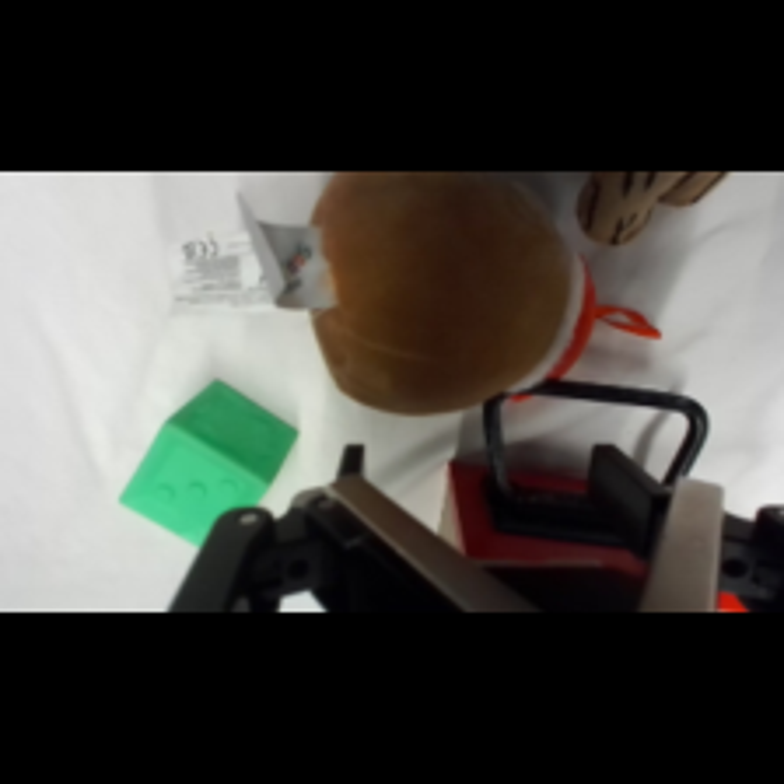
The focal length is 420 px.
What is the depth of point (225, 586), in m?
0.080
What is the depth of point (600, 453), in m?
0.135
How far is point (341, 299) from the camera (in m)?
0.147
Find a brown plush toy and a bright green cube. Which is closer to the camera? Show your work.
Brown plush toy: pixel (614, 208), depth ≈ 16.3 cm
Bright green cube: pixel (222, 453), depth ≈ 19.5 cm
Depths: 16.3 < 19.5
Closer: brown plush toy
